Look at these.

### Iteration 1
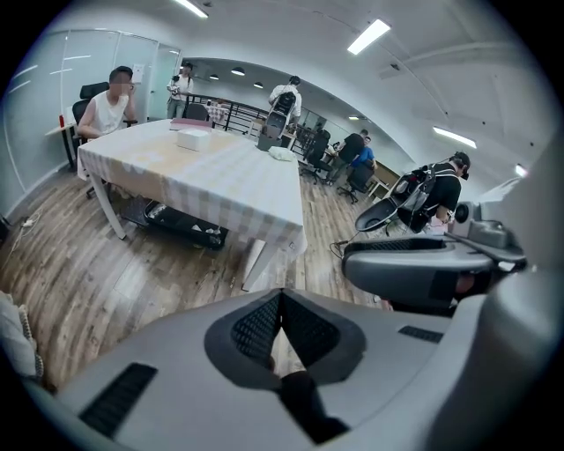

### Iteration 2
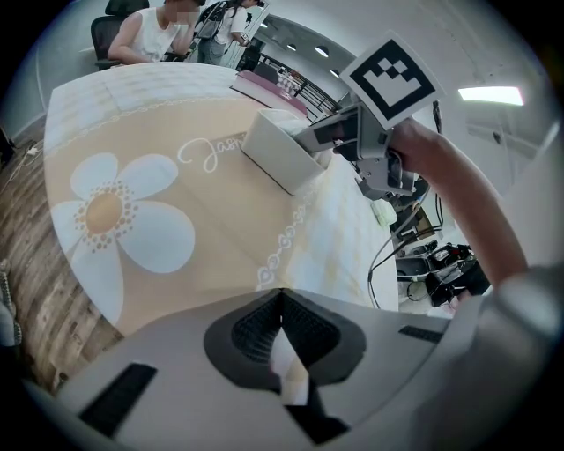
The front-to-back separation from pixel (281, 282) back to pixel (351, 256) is 0.1 metres.
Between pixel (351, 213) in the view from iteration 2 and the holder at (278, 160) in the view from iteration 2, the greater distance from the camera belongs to pixel (351, 213) in the view from iteration 2.
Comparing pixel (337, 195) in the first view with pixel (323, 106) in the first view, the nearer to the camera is pixel (337, 195) in the first view.
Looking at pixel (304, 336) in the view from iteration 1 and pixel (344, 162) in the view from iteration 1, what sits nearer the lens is pixel (304, 336) in the view from iteration 1.
